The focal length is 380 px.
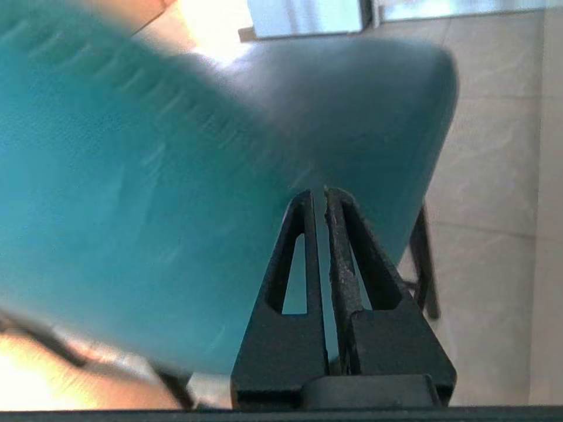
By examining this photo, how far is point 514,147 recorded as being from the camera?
1068mm

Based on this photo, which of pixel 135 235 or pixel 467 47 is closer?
pixel 135 235

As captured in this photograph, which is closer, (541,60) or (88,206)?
(88,206)

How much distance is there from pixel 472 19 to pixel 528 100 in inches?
27.28

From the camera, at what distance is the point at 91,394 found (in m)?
0.918

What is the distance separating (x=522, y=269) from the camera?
81.2 cm

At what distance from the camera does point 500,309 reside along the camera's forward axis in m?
0.766

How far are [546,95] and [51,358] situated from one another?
1659 millimetres

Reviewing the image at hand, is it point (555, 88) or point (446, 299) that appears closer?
point (446, 299)

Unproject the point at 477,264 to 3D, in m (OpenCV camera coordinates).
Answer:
(0.453, 0.123, 0.855)

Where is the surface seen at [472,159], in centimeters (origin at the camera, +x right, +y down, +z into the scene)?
(56.3, -15.1, 109.0)

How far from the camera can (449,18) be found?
1.698m

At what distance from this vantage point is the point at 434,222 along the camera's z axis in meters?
0.973

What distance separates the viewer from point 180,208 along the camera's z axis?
13.6 cm

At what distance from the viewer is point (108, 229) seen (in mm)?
135

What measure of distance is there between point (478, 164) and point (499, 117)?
0.230 metres

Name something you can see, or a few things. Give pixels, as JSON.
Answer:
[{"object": "teal padding", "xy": [91, 176]}]

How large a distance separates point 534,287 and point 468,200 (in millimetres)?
290
